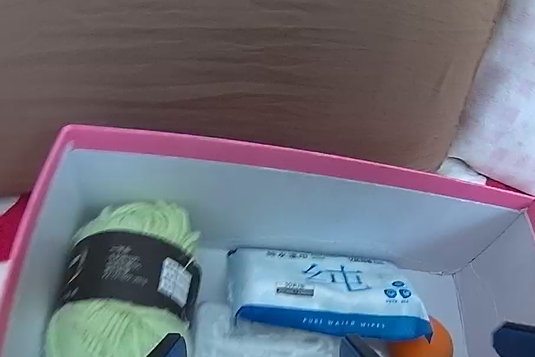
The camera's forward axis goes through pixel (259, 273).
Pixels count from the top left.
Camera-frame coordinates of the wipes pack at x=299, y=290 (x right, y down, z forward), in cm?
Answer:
(2.2, 2.7, 23.9)
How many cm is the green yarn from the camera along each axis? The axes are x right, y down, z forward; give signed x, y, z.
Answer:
(-7.7, 4.2, 18.7)
